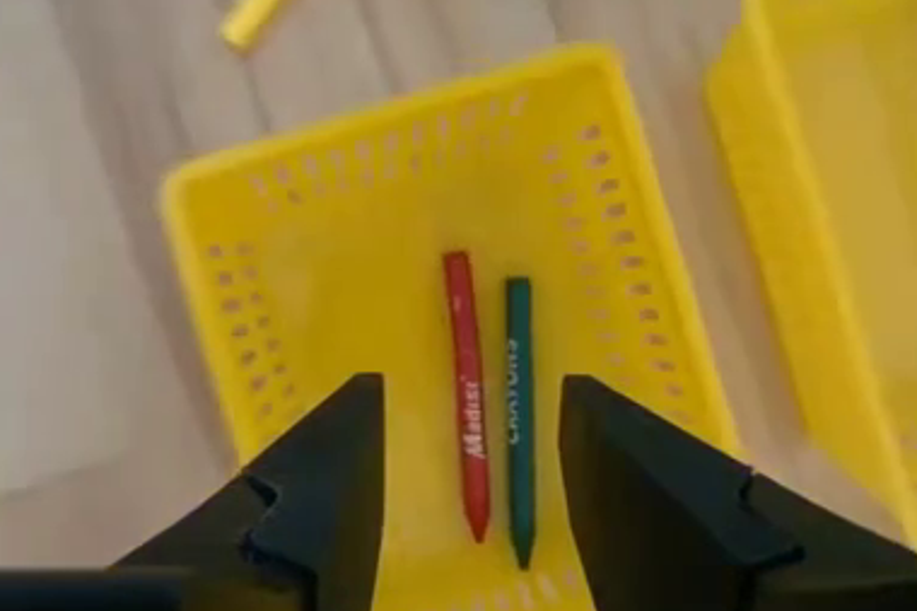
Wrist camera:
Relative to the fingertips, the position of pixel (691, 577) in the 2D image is lower.
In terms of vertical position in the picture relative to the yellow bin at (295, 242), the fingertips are further down.
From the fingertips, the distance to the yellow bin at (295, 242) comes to 0.136 metres.
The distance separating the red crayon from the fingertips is 0.126 metres.
